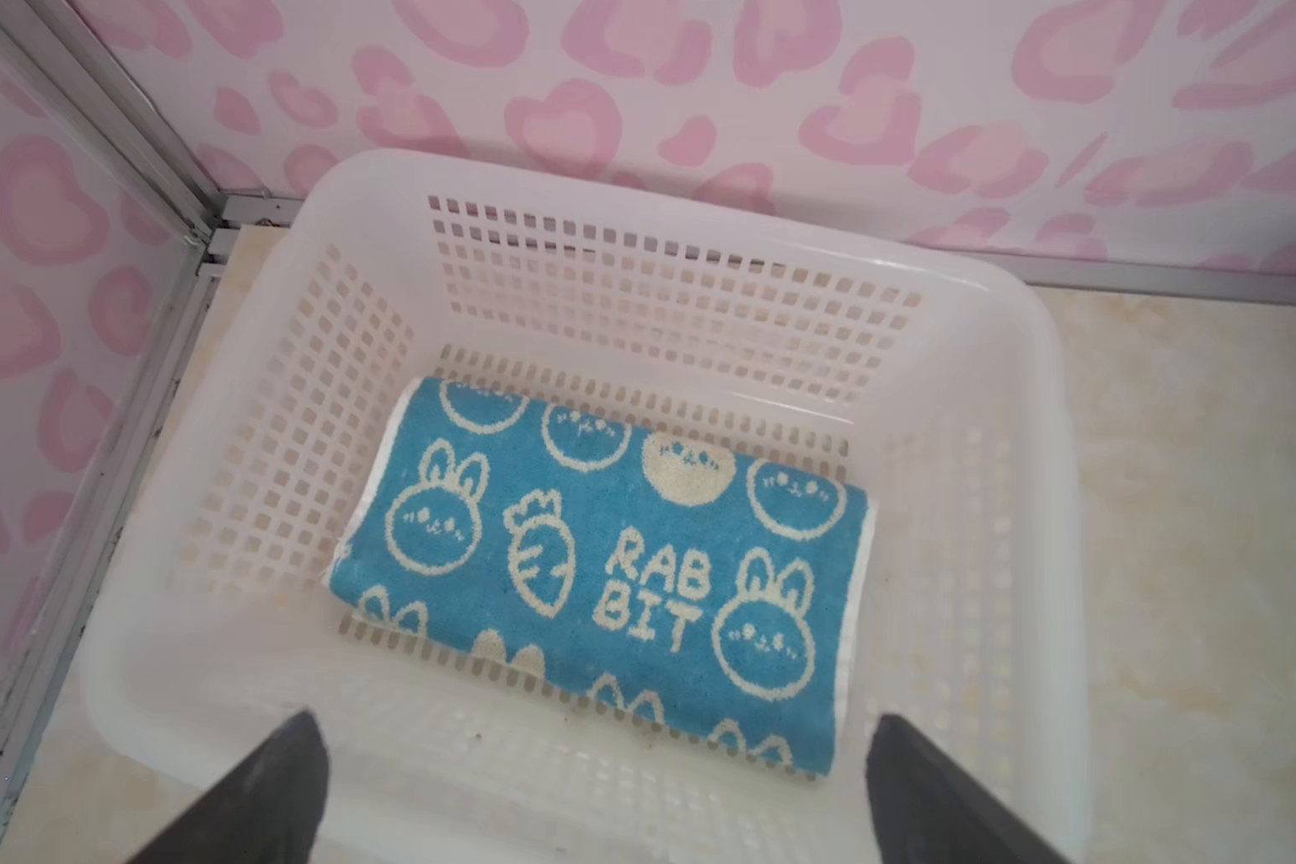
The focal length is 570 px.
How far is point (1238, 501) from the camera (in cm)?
31.5
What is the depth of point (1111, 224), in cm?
36.6
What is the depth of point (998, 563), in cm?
22.0
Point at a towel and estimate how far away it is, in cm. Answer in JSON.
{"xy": [637, 563], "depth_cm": 29.4}
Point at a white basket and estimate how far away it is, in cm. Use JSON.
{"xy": [850, 356], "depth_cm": 30.1}
